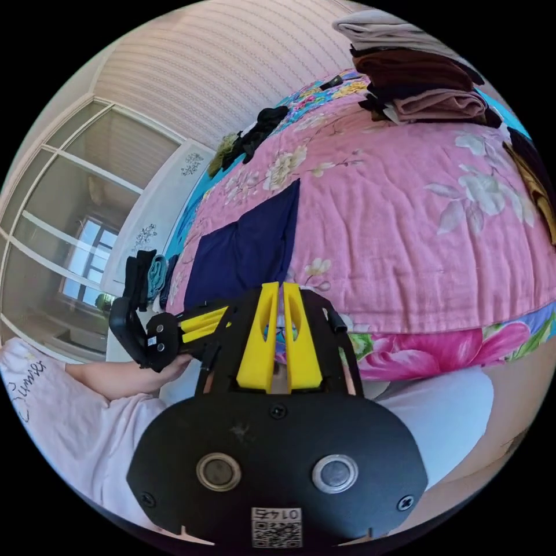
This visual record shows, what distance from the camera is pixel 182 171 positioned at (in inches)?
48.91

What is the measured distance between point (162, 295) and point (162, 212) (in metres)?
0.91

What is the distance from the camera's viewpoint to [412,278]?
13.4 cm

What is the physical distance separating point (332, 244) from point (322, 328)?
15.8cm

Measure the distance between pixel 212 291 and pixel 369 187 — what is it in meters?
0.39

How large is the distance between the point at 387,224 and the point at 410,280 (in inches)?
2.89

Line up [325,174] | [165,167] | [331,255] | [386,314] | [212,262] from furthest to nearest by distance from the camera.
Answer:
[165,167] → [212,262] → [325,174] → [331,255] → [386,314]

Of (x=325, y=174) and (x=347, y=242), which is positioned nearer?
(x=347, y=242)

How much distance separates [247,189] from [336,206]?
0.40 meters

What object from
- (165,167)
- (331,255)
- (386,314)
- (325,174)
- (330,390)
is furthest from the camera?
(165,167)

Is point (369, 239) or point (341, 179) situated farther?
point (341, 179)

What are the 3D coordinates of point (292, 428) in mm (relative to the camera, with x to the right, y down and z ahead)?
(4, 45, 38)

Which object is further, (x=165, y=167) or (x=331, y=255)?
(x=165, y=167)

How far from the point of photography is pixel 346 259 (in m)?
0.19

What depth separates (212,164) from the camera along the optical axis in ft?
3.49

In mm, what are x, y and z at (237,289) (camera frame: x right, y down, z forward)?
(-85, 13, 316)

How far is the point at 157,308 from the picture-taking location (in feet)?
2.31

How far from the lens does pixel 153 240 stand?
107.1cm

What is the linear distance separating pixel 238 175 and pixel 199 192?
0.86 meters

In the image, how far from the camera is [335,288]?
0.631 ft

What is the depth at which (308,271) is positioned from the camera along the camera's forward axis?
0.22 metres

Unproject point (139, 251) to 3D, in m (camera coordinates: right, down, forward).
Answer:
(-0.827, -0.191, 0.738)

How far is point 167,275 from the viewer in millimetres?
743
